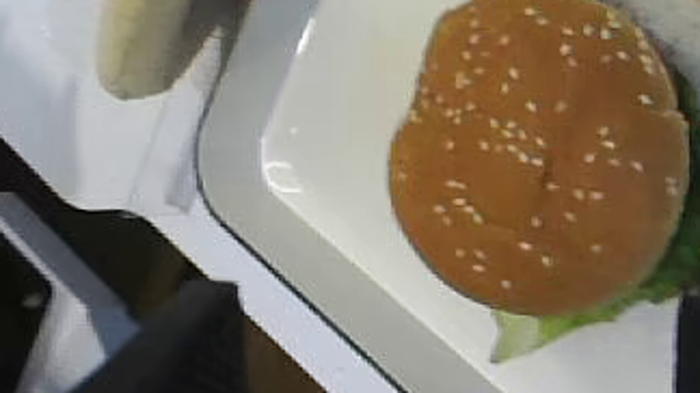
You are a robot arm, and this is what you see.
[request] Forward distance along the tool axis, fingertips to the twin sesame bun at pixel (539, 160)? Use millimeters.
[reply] 136 mm in the pointing direction.
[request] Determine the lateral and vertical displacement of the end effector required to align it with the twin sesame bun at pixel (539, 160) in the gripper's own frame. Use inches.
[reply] The sideways and vertical offset from the gripper's axis to the twin sesame bun at pixel (539, 160) is 0.8 in right and 1.6 in down.
